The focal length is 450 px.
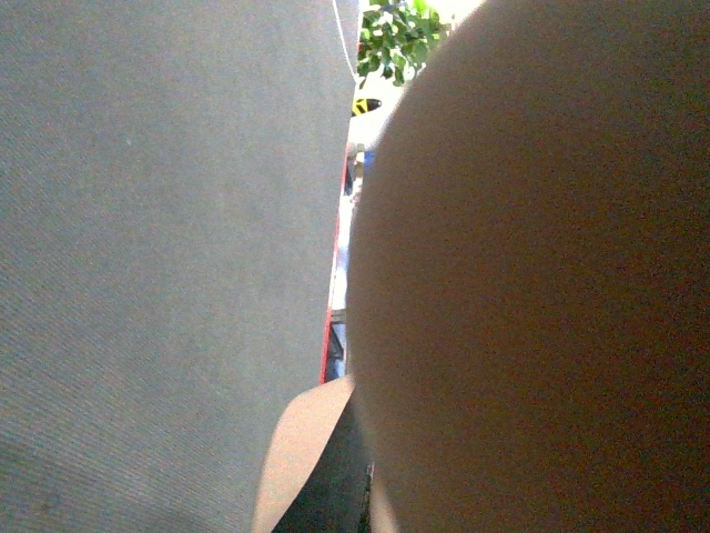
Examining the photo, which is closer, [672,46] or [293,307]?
[672,46]

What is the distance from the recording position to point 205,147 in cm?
37.1

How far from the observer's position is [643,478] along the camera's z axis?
0.041m

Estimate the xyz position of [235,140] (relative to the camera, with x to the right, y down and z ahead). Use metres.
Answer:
(-0.123, -0.130, 0.426)

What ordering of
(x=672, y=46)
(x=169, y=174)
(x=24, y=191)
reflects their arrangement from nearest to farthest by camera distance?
(x=672, y=46) → (x=24, y=191) → (x=169, y=174)

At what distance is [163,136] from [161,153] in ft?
0.054

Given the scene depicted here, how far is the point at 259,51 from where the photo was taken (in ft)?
1.744

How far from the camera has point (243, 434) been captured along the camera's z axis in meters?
0.348

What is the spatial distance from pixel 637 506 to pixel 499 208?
32 millimetres

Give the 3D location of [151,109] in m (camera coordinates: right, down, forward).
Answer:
(-0.148, -0.116, 0.308)

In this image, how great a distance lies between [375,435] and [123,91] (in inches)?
12.13

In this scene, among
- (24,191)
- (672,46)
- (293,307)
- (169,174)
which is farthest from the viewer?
(293,307)

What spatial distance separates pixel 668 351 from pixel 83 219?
265mm

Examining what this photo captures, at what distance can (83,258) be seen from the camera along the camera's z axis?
23.2 centimetres

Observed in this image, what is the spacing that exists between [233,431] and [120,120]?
0.750 feet

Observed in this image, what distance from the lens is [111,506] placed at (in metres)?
0.222

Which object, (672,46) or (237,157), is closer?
(672,46)

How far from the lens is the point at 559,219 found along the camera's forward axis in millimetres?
44

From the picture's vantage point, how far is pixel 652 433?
0.041 meters

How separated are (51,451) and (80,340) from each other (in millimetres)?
53

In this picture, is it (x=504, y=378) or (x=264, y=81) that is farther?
(x=264, y=81)

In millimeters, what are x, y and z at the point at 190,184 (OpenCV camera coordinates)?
(-132, -69, 337)

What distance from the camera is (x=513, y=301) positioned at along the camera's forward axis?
0.046 meters
